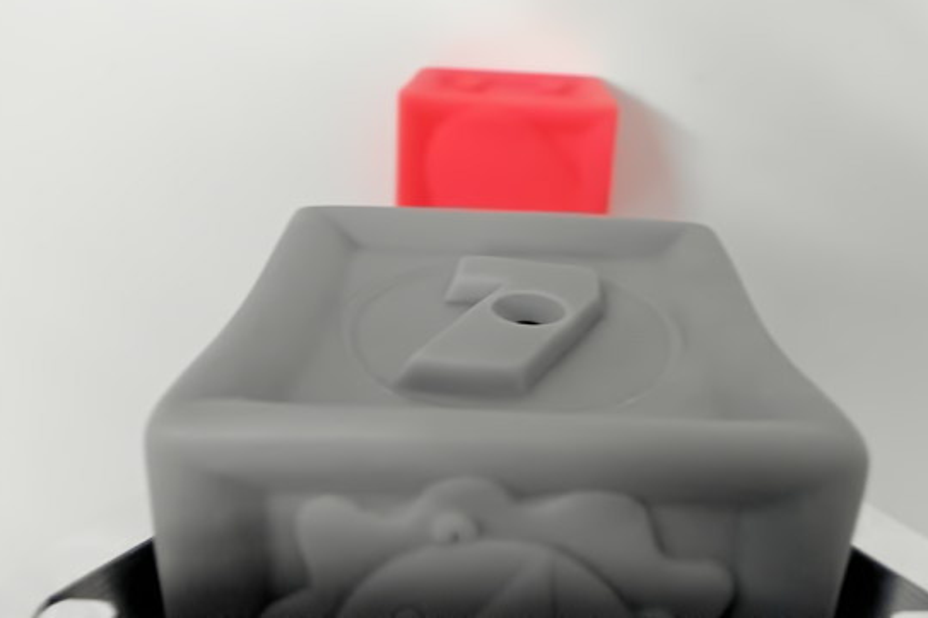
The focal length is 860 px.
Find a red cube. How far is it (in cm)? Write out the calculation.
Position in the image: (516, 140)
Opposite edges: (398, 135), (612, 144)
Size in pixels = √((612 - 398)² + (144 - 135)²) = 214 px
Actual size ≈ 5.3 cm
Depth = focal length · actual size / size in pixels = 860 · 5.3 / 214 = 21.3 cm
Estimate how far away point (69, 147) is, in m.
0.264
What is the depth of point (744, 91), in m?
0.260
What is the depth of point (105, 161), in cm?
26.5
